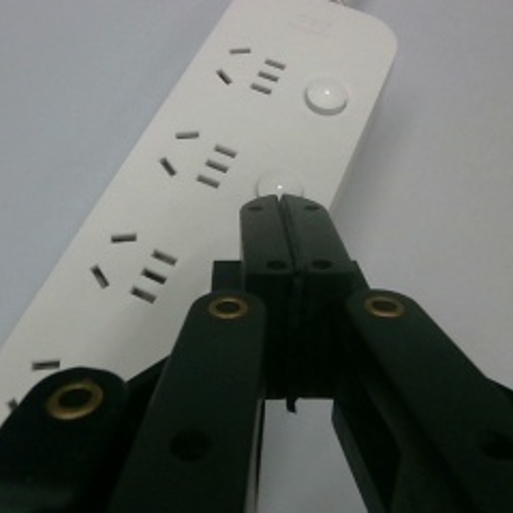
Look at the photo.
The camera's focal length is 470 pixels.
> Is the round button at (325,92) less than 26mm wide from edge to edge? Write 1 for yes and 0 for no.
1
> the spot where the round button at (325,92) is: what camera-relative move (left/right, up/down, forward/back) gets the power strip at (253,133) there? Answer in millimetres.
26mm to the right, 16mm up, 5mm forward.
